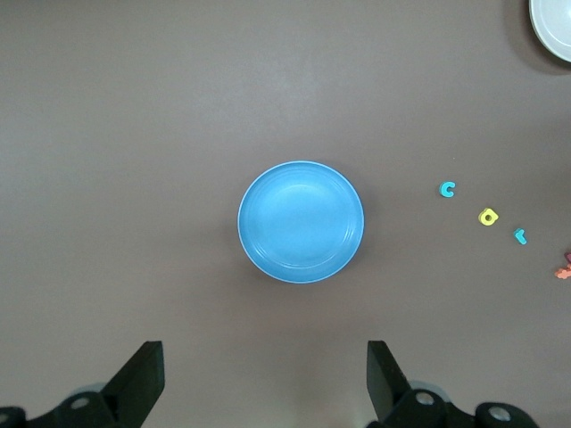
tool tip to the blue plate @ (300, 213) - 15.7 inches
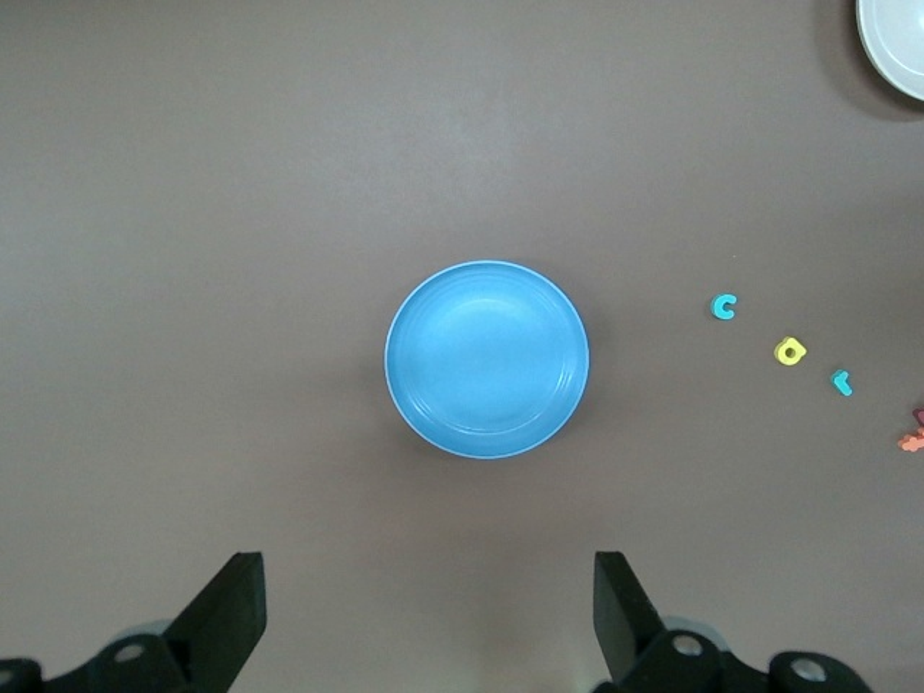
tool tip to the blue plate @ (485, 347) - 15.7 inches
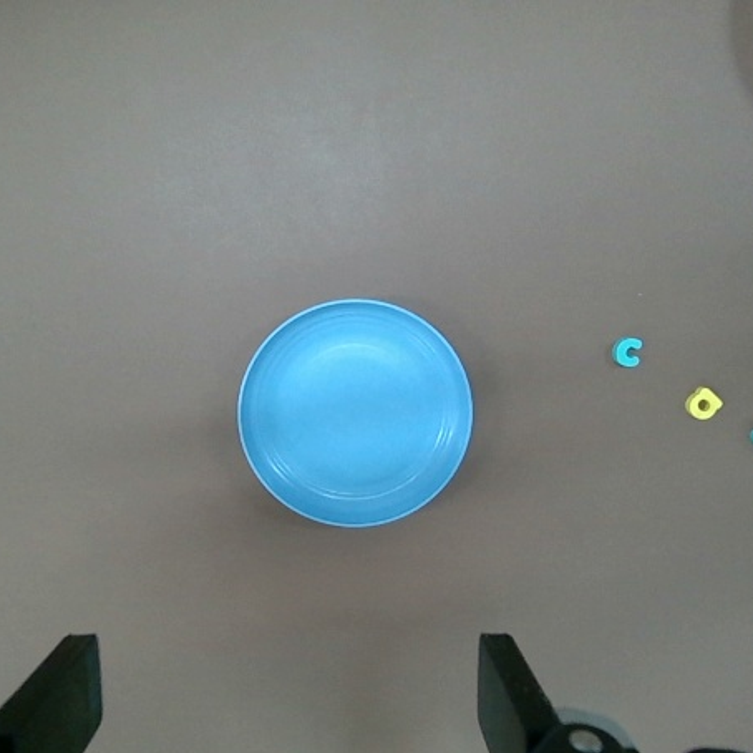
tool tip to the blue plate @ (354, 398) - 15.7 inches
